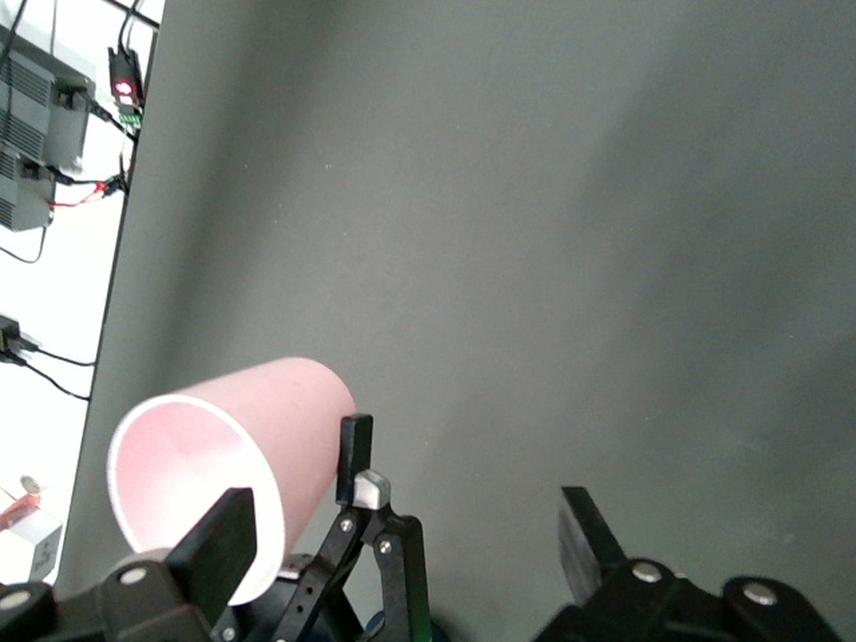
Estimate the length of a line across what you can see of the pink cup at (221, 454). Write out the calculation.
Physical span: about 9.9 cm
Edge pixels: (135, 407), (315, 506)
Span in pixels = sqrt((315 - 135)^2 + (506 - 407)^2) = 205 px
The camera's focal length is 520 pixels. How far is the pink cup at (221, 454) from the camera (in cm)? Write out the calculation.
Depth = focal length * physical span / span in pixels = 520 * 9.9 / 205 = 25.1 cm
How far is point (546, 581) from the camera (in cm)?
73.9
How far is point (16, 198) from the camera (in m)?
0.664
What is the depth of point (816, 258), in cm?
51.6
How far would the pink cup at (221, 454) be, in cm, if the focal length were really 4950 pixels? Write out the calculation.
Depth = focal length * physical span / span in pixels = 4950 * 9.9 / 205 = 239.0 cm
